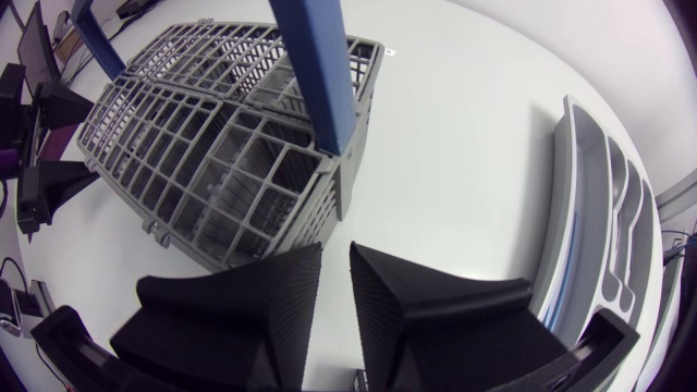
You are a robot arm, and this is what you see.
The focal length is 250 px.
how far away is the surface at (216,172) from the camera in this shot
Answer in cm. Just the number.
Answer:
10
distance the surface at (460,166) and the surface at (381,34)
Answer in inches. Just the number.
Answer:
9
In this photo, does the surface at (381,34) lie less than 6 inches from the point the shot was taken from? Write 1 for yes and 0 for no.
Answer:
0
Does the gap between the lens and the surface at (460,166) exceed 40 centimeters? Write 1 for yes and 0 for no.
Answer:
0
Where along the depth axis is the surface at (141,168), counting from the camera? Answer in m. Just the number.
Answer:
0.10
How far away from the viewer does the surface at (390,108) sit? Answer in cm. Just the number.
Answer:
26
